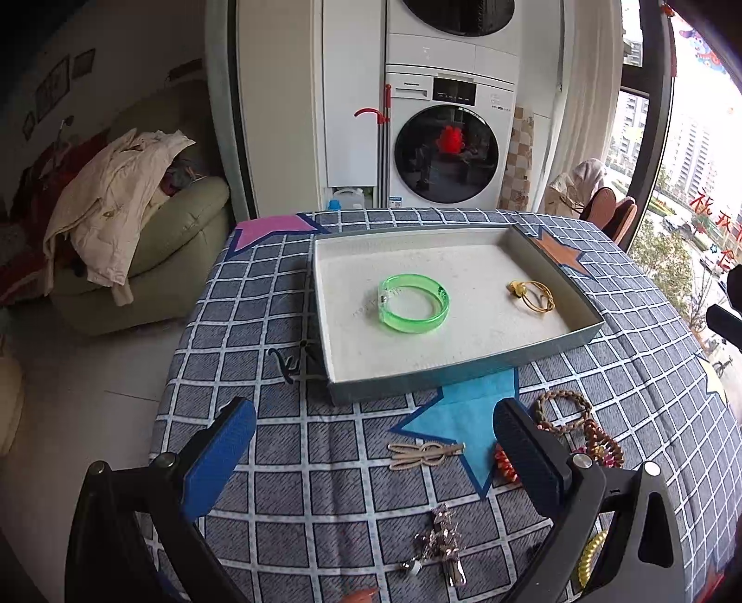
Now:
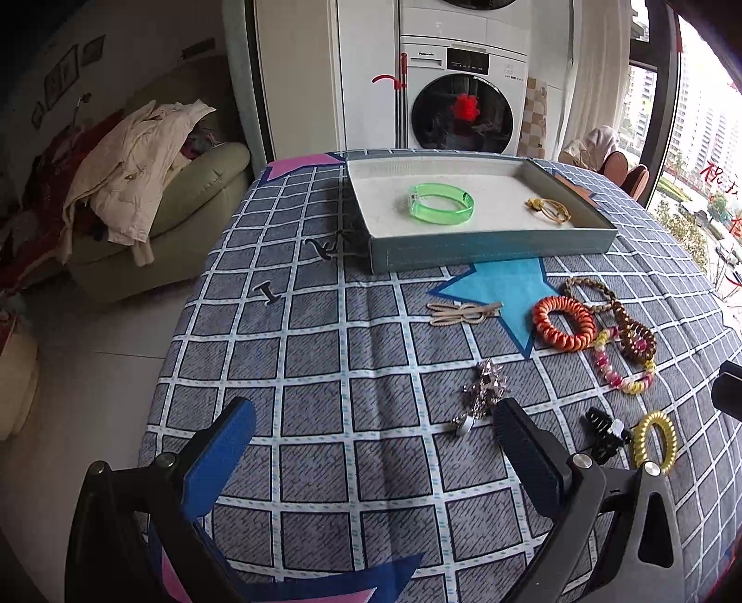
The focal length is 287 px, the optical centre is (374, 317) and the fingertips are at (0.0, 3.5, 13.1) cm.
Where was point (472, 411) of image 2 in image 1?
[421, 555]
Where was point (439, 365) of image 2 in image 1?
[395, 511]
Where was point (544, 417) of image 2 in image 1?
[491, 552]
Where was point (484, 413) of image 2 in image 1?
[433, 555]
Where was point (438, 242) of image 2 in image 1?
[400, 380]
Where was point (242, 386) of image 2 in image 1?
[220, 515]
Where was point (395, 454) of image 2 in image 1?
[353, 587]
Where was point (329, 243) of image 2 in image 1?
[292, 358]
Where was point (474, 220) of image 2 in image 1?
[448, 323]
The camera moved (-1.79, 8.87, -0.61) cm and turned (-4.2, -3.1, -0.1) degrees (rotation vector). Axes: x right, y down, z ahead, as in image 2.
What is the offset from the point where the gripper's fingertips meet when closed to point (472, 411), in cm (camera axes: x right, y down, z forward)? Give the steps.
Same point in image 1: (421, 555)
Lens distortion: too large to triangulate
Depth ~ 15.1 cm
Right of the camera ~ 5.6 cm
Down from the camera ~ 5.4 cm
Offset = (right, down, depth) - fingertips = (5.6, 5.4, 15.1) - (0.0, 3.5, 13.1) = (5.6, 1.9, 2.0) cm
Would the fingertips close on that exact spot? no
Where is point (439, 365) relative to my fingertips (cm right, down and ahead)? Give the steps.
Same point in image 1: (395, 511)
Lens distortion: too large to triangulate
Depth ~ 17.5 cm
Right of the camera ~ 4.1 cm
Down from the camera ~ 3.0 cm
Offset = (right, down, depth) - fingertips = (4.1, 3.0, 17.5) - (0.0, 3.5, 13.1) = (4.1, -0.5, 4.4) cm
Would the fingertips close on that exact spot? no
